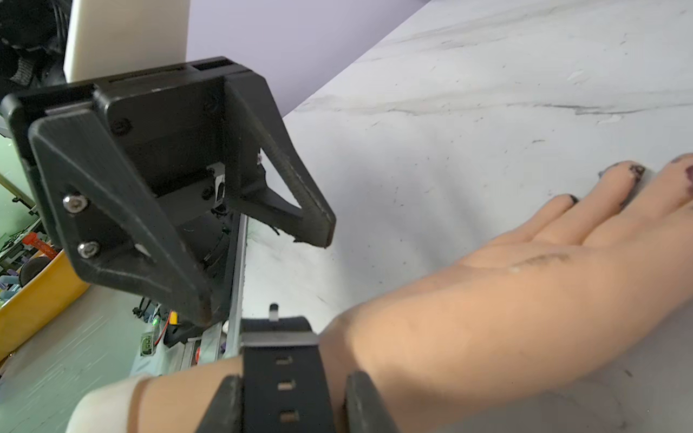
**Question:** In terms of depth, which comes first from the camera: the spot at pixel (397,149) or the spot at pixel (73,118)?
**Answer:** That would be the spot at pixel (73,118).

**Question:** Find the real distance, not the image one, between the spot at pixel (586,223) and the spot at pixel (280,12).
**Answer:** It comes to 53.0 centimetres.

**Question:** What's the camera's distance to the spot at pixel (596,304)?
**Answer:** Roughly 11.6 centimetres from the viewpoint.

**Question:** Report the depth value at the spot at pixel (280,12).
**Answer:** The spot at pixel (280,12) sits about 55.1 centimetres away.

